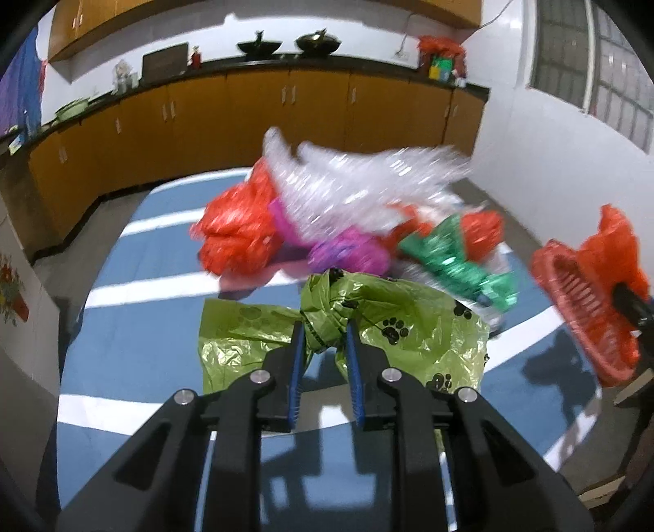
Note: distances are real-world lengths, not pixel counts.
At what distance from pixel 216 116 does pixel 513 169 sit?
6.879ft

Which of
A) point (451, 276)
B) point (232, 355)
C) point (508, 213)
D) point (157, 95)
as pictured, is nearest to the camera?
point (232, 355)

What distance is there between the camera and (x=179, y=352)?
0.177 meters

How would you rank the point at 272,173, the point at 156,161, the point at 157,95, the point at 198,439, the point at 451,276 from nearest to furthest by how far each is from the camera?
the point at 198,439 → the point at 451,276 → the point at 272,173 → the point at 157,95 → the point at 156,161

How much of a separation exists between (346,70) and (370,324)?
1.667 meters

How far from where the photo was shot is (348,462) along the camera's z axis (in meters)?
0.130

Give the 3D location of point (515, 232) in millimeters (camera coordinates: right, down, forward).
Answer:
(1285, -240, 1345)

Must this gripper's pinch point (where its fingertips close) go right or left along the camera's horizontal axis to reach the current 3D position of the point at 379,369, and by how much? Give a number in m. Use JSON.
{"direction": "right", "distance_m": 0.019}

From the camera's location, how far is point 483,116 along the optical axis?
152.1cm

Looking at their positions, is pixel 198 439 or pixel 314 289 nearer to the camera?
pixel 198 439

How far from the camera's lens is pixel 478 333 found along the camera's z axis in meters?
0.131

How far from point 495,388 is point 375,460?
0.123 meters

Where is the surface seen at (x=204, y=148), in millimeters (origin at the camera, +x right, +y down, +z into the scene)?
(-798, -778, 1378)

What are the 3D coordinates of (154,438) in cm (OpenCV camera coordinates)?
(-4.7, 4.7, 4.4)

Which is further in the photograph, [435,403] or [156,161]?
[156,161]

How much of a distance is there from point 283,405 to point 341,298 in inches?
2.77

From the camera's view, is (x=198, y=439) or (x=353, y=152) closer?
(x=198, y=439)

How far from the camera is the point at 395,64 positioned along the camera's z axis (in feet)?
5.311

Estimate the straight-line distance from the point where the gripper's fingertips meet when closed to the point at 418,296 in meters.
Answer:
0.055

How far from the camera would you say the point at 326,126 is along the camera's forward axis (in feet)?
4.834

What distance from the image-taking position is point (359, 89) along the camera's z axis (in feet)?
4.334

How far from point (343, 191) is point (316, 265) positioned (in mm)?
66

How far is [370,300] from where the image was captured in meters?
0.132

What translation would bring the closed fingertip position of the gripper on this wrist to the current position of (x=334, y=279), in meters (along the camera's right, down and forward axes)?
(0.004, -0.028, 0.005)

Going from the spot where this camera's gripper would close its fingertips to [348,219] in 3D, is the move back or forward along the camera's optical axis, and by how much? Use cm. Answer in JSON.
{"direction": "forward", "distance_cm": 6.8}

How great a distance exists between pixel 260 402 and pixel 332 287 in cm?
7.7

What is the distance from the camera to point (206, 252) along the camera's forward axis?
19.3 centimetres
